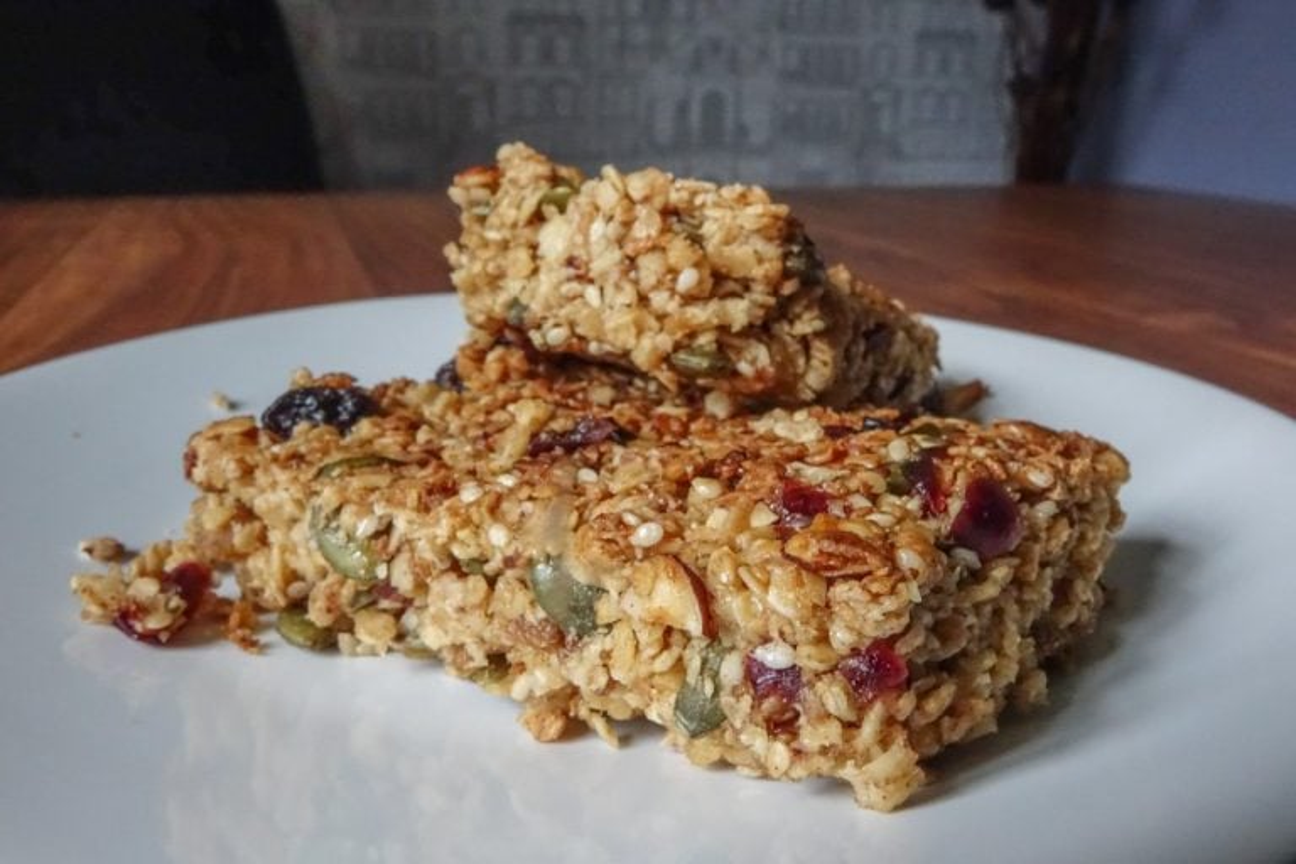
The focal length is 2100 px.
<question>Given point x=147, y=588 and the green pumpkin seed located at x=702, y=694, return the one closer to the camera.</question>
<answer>green pumpkin seed located at x=702, y=694</answer>
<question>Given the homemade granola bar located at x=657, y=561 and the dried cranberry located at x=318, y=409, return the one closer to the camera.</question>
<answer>homemade granola bar</answer>
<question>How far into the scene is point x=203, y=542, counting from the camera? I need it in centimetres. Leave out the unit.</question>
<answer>24.5</answer>
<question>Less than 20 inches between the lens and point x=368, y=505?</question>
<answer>Yes</answer>
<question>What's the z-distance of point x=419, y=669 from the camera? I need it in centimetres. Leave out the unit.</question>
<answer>22.5</answer>
